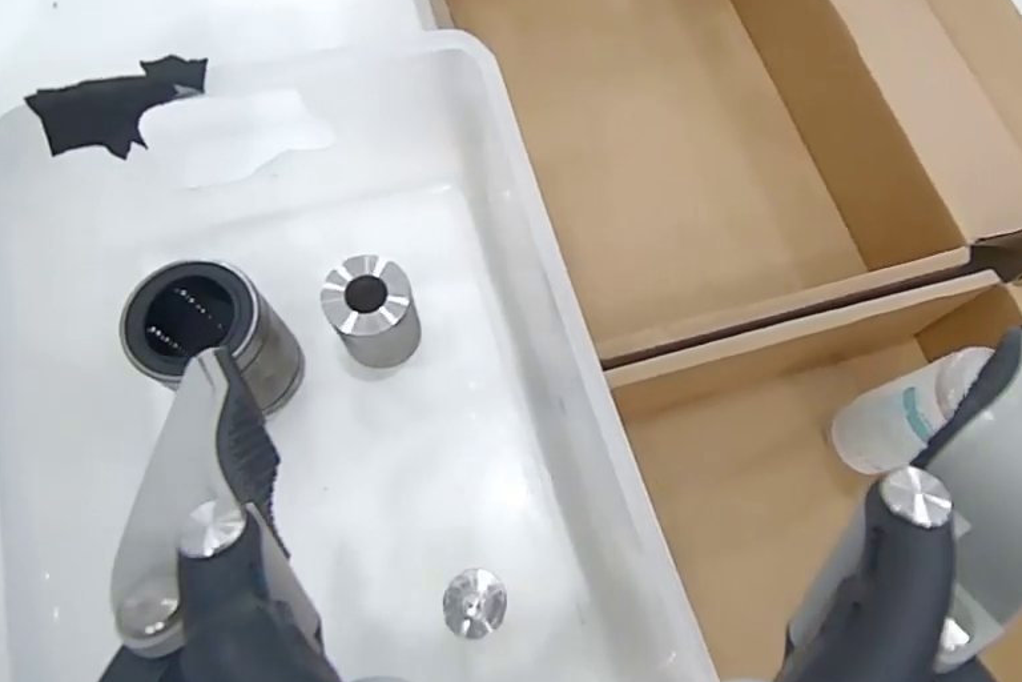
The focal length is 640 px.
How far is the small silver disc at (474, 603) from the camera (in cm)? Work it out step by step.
True size ≈ 2.9 cm
Endpoints: (474, 569), (474, 640)
Size in the image = 640 − 569 = 71 px
Distance = focal length × true size / size in the image = 640 × 2.9 / 71 = 26.1 cm
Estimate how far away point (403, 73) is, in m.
0.279
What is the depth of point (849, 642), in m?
0.069
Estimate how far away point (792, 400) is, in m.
0.331
